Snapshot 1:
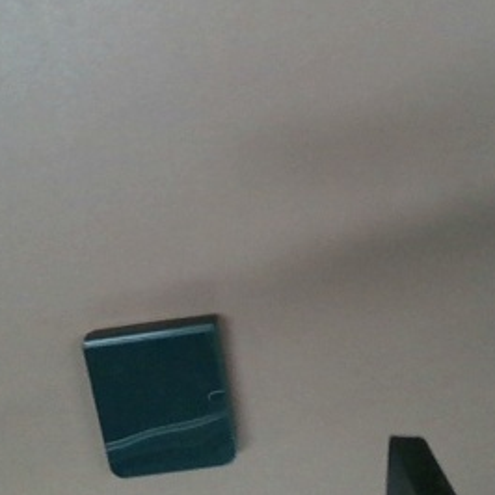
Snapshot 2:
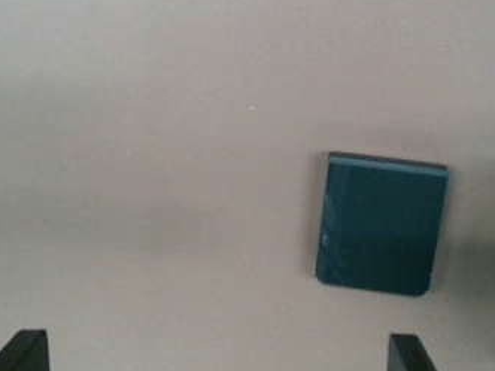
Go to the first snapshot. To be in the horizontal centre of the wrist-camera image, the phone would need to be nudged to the right.
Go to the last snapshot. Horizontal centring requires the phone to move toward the left.
